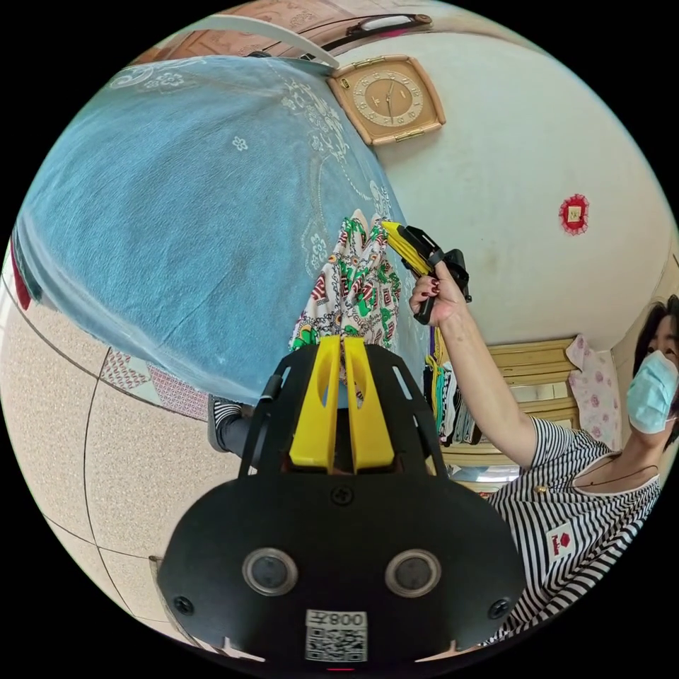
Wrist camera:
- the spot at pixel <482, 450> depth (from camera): 1.8 m
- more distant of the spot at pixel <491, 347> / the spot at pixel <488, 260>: The spot at pixel <491, 347>
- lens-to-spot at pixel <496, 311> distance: 1.7 m
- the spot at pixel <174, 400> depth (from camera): 0.6 m
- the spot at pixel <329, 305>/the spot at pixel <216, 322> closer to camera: The spot at pixel <216, 322>
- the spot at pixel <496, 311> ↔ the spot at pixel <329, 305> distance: 2.2 m
